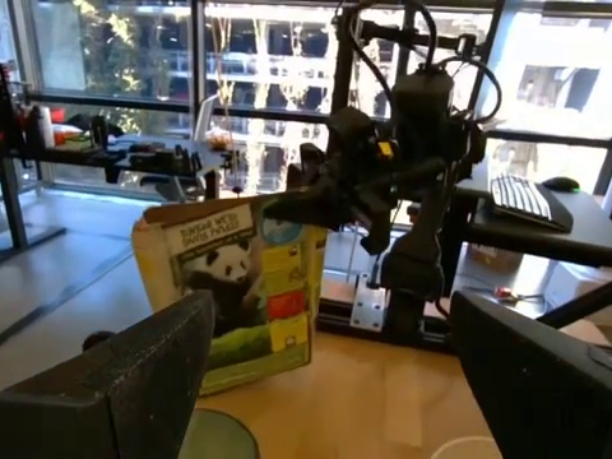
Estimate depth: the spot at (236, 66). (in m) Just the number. 3.4
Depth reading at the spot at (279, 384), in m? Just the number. 0.6
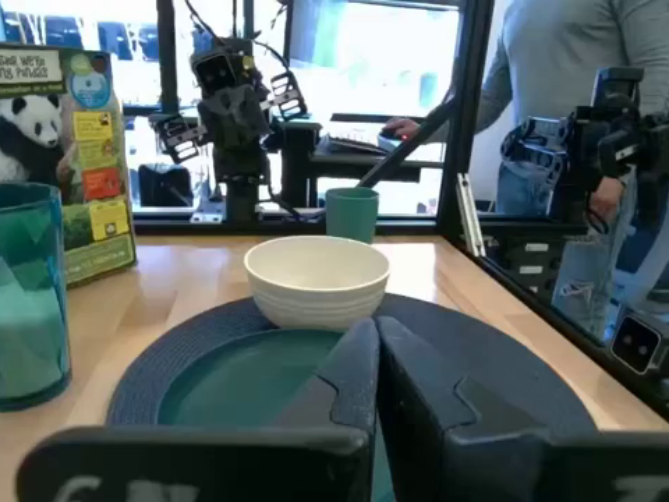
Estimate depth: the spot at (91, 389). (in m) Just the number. 0.4
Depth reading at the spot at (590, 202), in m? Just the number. 0.9
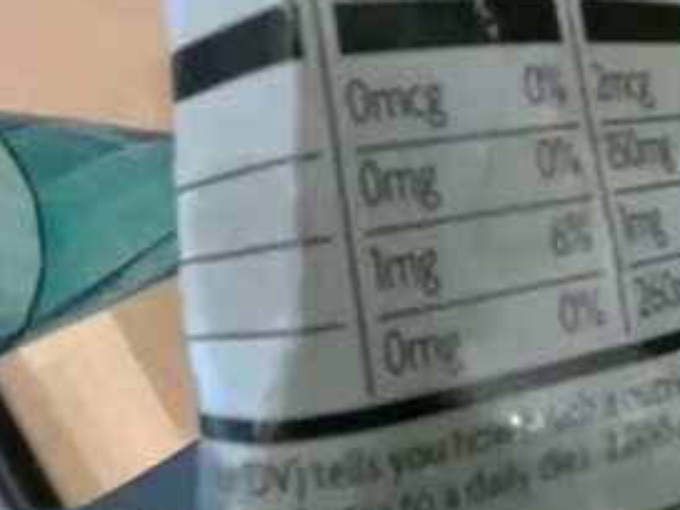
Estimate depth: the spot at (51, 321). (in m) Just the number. 0.3
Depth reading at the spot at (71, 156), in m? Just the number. 0.3
